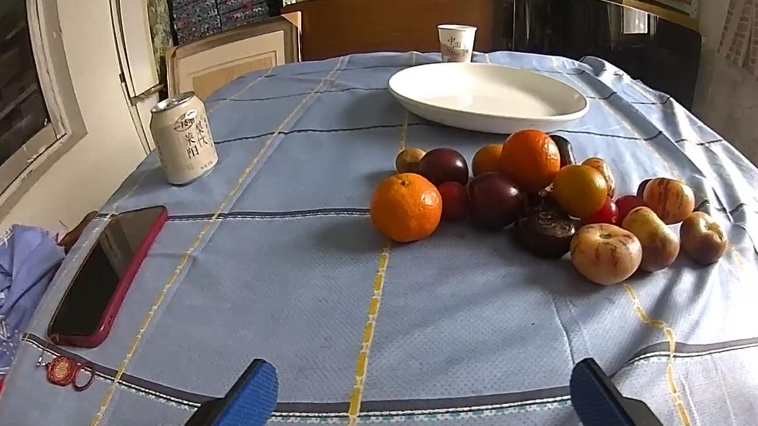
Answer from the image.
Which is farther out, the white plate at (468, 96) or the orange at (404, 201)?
white plate

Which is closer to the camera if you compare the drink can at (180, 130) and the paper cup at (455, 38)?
drink can

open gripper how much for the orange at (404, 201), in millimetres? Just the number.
47

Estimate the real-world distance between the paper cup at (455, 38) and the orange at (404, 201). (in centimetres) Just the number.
51.1

